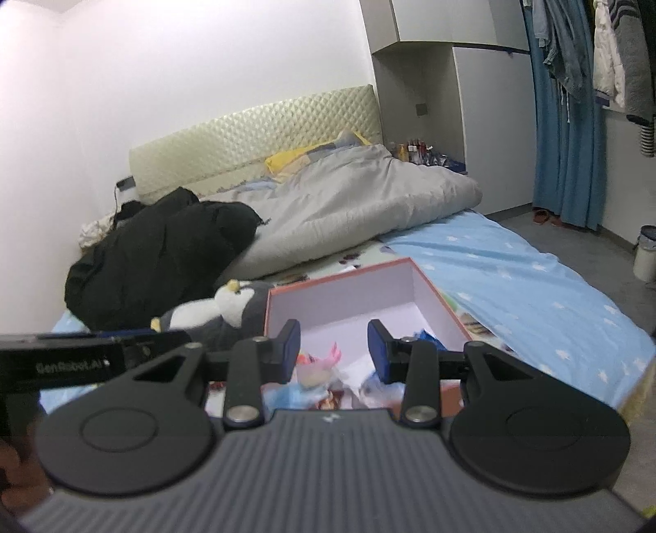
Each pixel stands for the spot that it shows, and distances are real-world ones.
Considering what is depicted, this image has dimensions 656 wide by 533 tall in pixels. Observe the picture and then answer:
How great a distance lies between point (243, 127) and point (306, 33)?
83.6 cm

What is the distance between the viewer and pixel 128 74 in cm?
158.8

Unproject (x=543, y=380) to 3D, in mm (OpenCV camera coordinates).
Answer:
(53, 32, 58)

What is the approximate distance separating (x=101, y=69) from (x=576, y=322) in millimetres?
2945

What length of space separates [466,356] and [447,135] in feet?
7.182

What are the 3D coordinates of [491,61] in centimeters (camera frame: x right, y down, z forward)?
(106.3, -128.6, 154.1)

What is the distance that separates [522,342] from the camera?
1.577 feet

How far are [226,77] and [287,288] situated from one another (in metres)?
1.868

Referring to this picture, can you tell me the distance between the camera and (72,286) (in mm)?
661

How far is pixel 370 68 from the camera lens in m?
1.928

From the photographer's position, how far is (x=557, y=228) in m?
1.838

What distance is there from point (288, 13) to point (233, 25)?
0.394 m

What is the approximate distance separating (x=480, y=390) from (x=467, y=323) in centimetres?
57.5

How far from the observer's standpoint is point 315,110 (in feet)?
6.304

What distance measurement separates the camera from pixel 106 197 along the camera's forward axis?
1.913 m

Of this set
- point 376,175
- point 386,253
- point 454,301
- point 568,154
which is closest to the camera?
point 454,301

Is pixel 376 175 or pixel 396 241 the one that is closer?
pixel 396 241

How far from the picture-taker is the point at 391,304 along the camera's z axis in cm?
67.3

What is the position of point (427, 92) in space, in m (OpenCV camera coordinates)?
(0.705, -1.192, 1.964)

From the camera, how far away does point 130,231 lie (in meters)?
0.826

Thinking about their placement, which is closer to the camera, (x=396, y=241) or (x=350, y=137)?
(x=396, y=241)

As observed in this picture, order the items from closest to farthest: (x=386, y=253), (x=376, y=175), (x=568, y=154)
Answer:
(x=386, y=253) → (x=376, y=175) → (x=568, y=154)
